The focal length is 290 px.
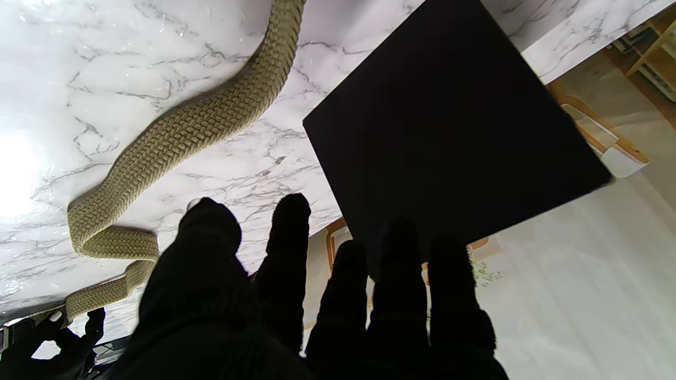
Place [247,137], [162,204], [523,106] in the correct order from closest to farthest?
[523,106], [247,137], [162,204]

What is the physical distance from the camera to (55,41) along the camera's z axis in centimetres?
12.3

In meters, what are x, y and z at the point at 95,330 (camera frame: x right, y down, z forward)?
(-0.344, 0.186, 0.414)

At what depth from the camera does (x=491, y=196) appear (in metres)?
0.160

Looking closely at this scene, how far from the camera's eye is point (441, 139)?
0.575 ft

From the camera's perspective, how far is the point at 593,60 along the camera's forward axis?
470 millimetres

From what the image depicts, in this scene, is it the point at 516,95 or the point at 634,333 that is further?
the point at 634,333

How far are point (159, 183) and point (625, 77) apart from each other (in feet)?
2.192

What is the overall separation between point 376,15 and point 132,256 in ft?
1.052

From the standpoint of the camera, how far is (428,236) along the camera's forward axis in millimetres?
181

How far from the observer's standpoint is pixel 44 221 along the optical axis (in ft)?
0.758

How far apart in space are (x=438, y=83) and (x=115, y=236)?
12.51 inches

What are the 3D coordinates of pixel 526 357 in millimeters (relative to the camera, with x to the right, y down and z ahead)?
(313, 249, 458)

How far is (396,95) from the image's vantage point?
0.629ft

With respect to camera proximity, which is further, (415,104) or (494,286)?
(494,286)

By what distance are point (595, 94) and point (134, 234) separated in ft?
2.264

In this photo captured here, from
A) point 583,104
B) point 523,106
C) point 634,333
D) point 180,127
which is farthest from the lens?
point 583,104

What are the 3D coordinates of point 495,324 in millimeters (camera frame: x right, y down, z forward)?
(278, 208, 489)

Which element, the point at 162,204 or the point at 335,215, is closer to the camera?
the point at 162,204

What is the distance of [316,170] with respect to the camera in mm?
346

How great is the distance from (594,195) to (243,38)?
0.552m

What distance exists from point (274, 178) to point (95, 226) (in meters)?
0.163

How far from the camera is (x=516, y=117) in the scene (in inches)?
6.01
